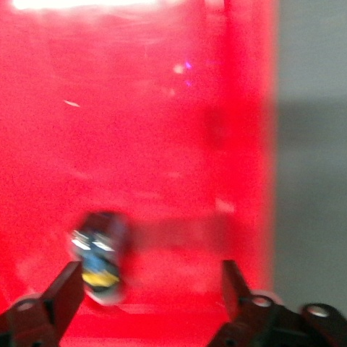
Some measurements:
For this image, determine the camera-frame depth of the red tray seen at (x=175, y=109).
18.8 centimeters

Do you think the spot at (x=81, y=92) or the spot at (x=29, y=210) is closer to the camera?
the spot at (x=81, y=92)

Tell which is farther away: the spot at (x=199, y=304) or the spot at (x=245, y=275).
the spot at (x=199, y=304)

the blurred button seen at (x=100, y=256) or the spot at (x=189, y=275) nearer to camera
the blurred button seen at (x=100, y=256)

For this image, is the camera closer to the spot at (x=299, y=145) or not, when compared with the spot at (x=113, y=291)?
yes

